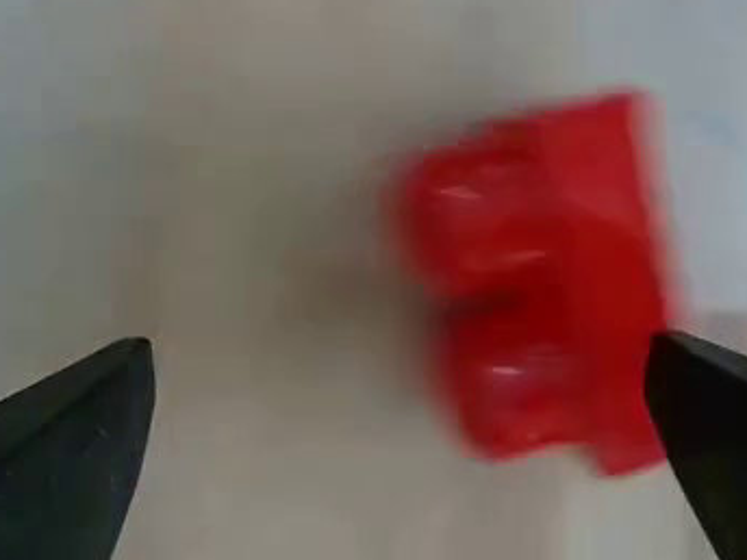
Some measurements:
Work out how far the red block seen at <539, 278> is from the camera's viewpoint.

Roughly 119 millimeters.

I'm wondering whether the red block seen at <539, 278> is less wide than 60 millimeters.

Yes.

